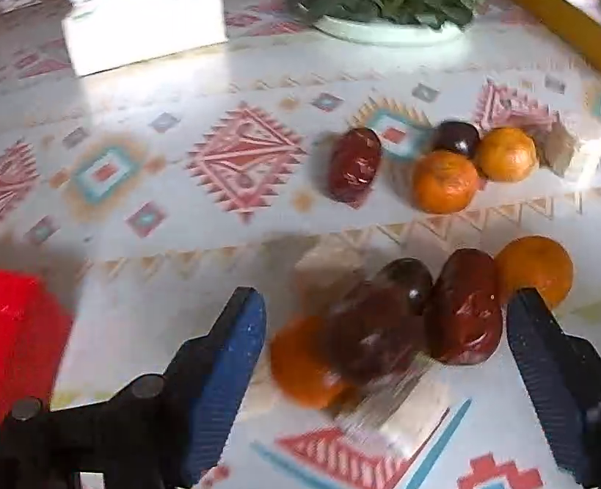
(1) In three-dimensional space, how far apart are the surface at [412, 427] and the dark plum at [409, 280]? Report lengths in cm. No need to be exact.
Solution: 6 centimetres
(2) What is the depth value of the dark plum at [409, 280]? Report lengths in cm. No need to be exact.
Solution: 17 centimetres
(3) I want to know how far the surface at [475, 454] is from the surface at [301, 188]. Report lengths in cm. No need to be exact.
Solution: 16 centimetres
(4) I want to know how far the surface at [475, 454] is from the camera. Report lengths in cm. No need to be exact.
Solution: 15 centimetres
(5) distance camera the surface at [520, 153]
Report lengths in cm. No need to be exact.
Solution: 22 centimetres
(6) What's the z-distance of the surface at [530, 158] from the camera? Report lengths in cm. No need to be exact.
Solution: 22 centimetres
